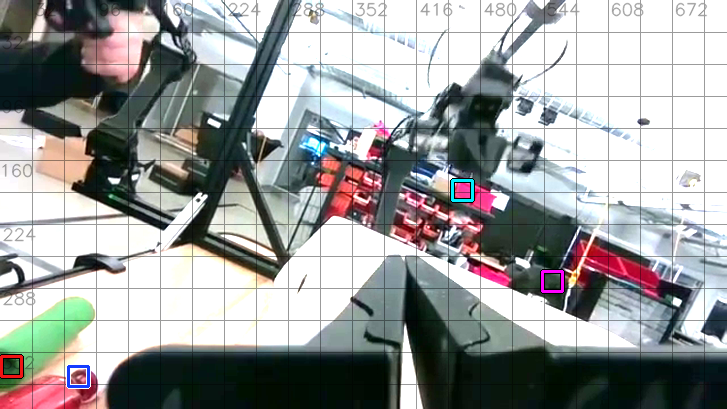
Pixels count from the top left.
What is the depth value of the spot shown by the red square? 302 millimetres
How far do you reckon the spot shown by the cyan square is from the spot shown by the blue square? 2217 millimetres
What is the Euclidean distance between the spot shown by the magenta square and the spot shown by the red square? 3195 millimetres
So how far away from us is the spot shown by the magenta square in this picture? 2910 millimetres
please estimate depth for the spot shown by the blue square 311 millimetres
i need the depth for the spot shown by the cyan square 2335 millimetres
